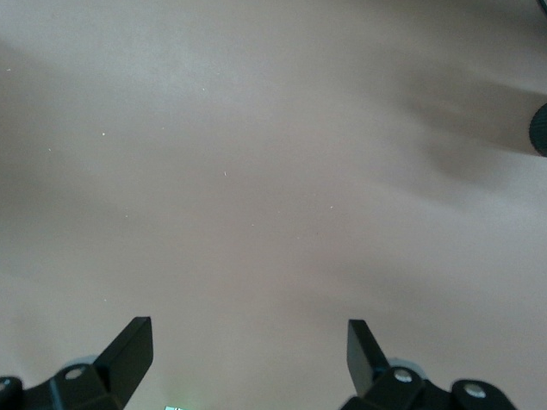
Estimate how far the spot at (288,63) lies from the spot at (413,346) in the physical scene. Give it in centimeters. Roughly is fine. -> roughly 55 cm
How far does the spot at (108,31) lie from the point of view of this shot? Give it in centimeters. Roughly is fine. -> roughly 55 cm
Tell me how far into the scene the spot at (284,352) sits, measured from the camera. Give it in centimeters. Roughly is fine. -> roughly 63 cm
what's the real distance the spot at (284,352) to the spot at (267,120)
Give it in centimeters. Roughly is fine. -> roughly 43 cm
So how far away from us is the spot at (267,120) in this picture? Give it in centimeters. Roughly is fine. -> roughly 56 cm
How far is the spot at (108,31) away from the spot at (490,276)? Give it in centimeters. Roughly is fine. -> roughly 78 cm
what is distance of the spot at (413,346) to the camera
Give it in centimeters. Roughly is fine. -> roughly 61 cm
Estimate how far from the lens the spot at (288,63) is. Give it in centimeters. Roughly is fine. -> roughly 54 cm
